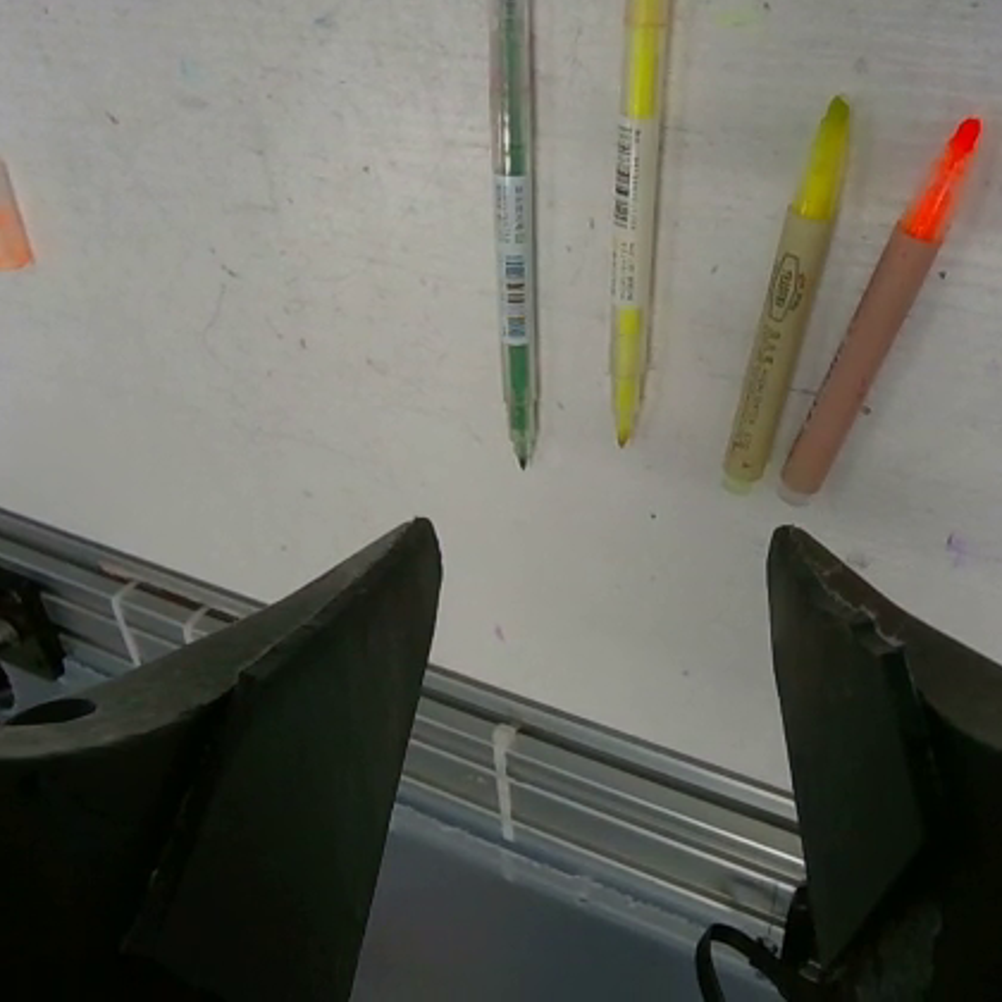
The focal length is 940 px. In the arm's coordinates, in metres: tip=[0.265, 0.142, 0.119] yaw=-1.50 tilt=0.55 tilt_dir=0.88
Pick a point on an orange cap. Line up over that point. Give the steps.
Orange cap: pixel (922, 220)
Going straight down, the gripper lands at: (778, 329)
Offset right in the picture ≈ 0.030 m
Offset up in the picture ≈ 0.031 m
Picture right, in the arm's axes = (cos(yaw), sin(yaw)) = (cos(-1.50), sin(-1.50)) = (0.071, -0.997)
Picture up, in the arm's axes = (-sin(yaw), cos(yaw)) = (0.997, 0.071)
Move = offset right · picture right + offset up · picture up = 0.030 · (0.071, -0.997) + 0.031 · (0.997, 0.071) = (0.033, -0.028) m
New position = tip + move = (0.265, 0.142) + (0.033, -0.028) = (0.298, 0.114) m
Length of the move = √(0.033² + (-0.028)²) = 0.043 m
Lined up before moving (within 0.02 m)? 0.043 ≥ 0.02, so no
